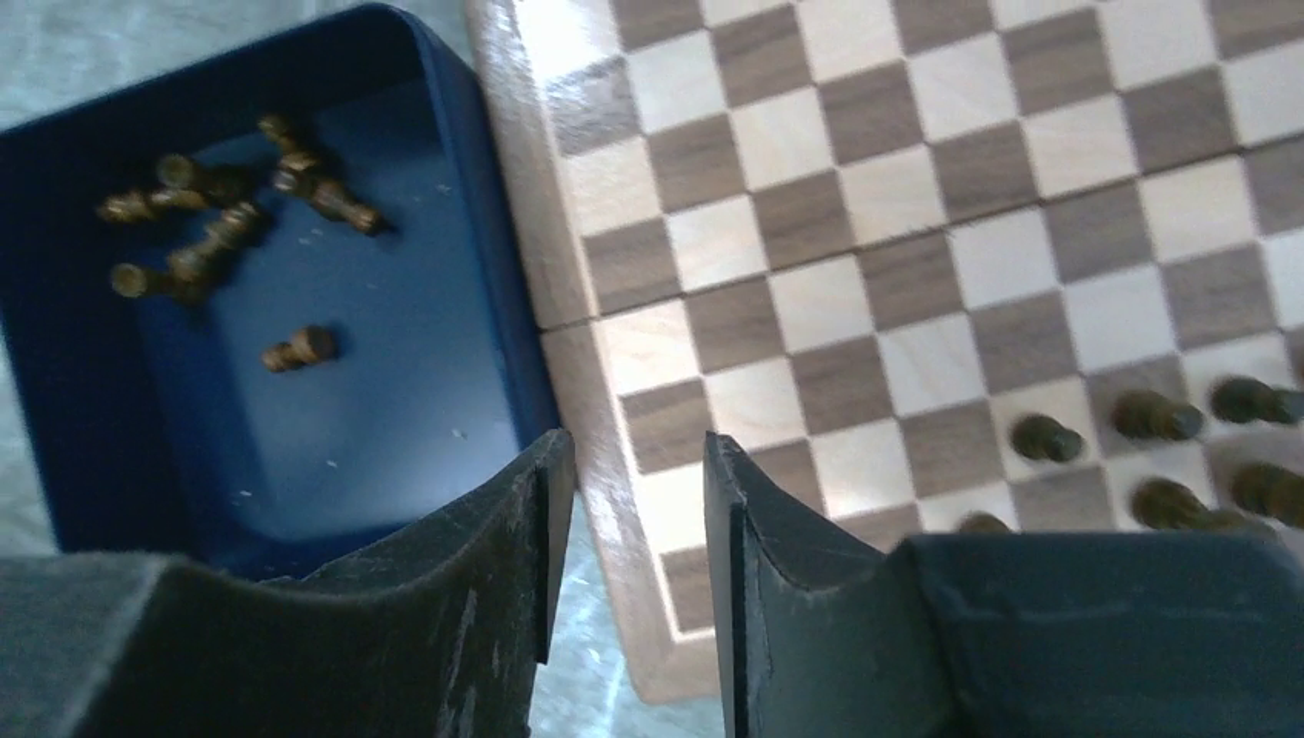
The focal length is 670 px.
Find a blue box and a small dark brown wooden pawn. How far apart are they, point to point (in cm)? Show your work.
Blue box: at (223, 462), depth ≈ 29.0 cm
Small dark brown wooden pawn: at (309, 346), depth ≈ 26.7 cm
Gap in the image plane ≈ 7.1 cm
Depth gap = 29.0 - 26.7 = 2.3 cm
Distance = sqrt(gap in the image plane^2 + depth gap^2) = sqrt(7.1^2 + 2.3^2) = 7.5 cm
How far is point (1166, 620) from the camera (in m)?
0.032
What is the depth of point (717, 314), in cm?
23.5
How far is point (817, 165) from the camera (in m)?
0.228
